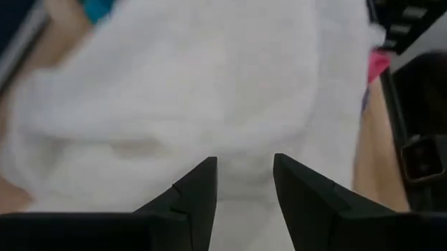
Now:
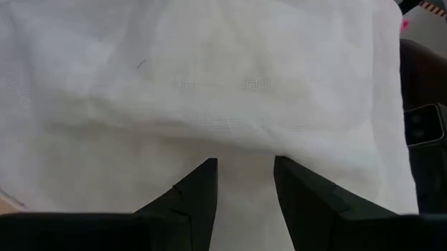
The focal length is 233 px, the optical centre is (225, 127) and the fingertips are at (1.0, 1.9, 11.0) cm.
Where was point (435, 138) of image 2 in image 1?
[438, 173]
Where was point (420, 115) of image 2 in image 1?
[425, 146]
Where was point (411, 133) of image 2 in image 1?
[415, 166]
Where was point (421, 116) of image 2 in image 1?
[424, 148]
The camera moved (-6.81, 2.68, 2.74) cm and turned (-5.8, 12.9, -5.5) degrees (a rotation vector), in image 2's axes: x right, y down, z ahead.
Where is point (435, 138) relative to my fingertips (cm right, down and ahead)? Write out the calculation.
Match in image 1: (438, 173)
Lens distortion: small
With the camera's turn undone = (438, 173) rotated by (5.8, -12.9, 5.5) degrees = (351, 158)
Parallax in x = 351 - 435 = -84 px
Pixels from centre = 351 - 225 = 126 px
Depth = (focal length × move right - pixels from centre × move ahead) / parallax = (233 × (-6.81) - 126 × 2.74) / (-84) = (-1586.73 - 345.24) / (-84) = -1931.97 / (-84) = 23.0 cm
Right of the camera ≈ 21.0 cm
Down from the camera ≈ 1.2 cm
Offset = (right, down, depth) - fingertips = (21.0, 1.2, 23.0) - (1.0, 1.9, 11.0) = (20.0, -0.7, 12.0) cm
Would the fingertips close on that exact spot? no
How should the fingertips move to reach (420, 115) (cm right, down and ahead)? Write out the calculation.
Match in image 1: (425, 146)
Lens distortion: small
With the camera's turn undone = (425, 146) rotated by (5.8, -12.9, 5.5) degrees = (346, 135)
Parallax in x = 346 - 420 = -74 px
Pixels from centre = 346 - 225 = 121 px
Depth = (focal length × move right - pixels from centre × move ahead) / parallax = (233 × (-6.81) - 121 × 2.74) / (-74) = (-1586.73 - 331.54) / (-74) = -1918.27 / (-74) = 25.9 cm
Right of the camera ≈ 22.0 cm
Down from the camera ≈ -1.4 cm
Offset = (right, down, depth) - fingertips = (22.0, -1.4, 25.9) - (1.0, 1.9, 11.0) = (21.0, -3.3, 14.9) cm
Would the fingertips close on that exact spot? no
